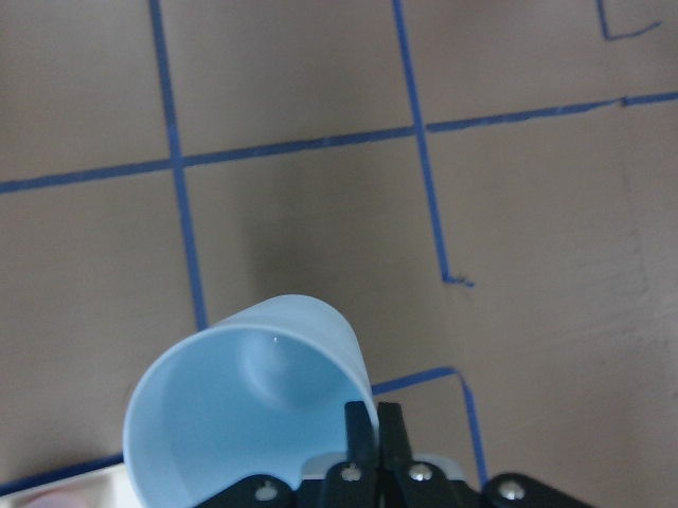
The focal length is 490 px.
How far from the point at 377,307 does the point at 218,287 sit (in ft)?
0.499

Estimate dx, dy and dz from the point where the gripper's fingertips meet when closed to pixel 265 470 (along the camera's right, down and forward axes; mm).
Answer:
(-42, 25, 28)

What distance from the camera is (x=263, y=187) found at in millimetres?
467

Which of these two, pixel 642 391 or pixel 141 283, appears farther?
pixel 642 391

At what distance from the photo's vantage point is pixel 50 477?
403 mm

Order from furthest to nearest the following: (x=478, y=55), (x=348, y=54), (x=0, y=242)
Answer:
1. (x=478, y=55)
2. (x=348, y=54)
3. (x=0, y=242)

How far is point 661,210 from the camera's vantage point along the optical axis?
0.563 meters

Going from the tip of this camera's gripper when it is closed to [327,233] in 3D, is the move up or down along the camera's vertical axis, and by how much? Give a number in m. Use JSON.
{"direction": "up", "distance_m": 0.079}

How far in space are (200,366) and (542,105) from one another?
0.495 meters

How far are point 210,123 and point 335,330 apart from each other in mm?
335

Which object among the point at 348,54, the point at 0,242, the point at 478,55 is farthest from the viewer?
the point at 478,55

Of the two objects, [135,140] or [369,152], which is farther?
[369,152]

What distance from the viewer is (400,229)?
0.492 m

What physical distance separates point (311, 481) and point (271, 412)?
3.94 inches

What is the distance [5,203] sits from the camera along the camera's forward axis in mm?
418

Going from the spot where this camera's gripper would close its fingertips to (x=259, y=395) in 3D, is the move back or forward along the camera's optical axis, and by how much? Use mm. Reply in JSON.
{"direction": "forward", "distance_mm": 57}

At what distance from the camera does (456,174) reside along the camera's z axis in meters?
0.511

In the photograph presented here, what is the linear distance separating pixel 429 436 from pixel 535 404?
119 millimetres

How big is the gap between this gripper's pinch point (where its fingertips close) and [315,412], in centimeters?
6.0

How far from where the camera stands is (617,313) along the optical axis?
0.537m

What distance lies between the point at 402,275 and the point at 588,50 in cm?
34.7

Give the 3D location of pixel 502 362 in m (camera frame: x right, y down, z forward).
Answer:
(0.164, 0.109, 0.502)

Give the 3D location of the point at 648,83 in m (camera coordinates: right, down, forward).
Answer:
(0.362, -0.204, 0.577)

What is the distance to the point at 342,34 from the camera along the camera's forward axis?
0.499 meters

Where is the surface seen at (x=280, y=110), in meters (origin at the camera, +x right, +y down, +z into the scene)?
(-0.060, -0.142, 0.478)

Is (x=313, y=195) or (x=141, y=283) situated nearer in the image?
(x=141, y=283)

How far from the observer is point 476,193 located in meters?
0.514
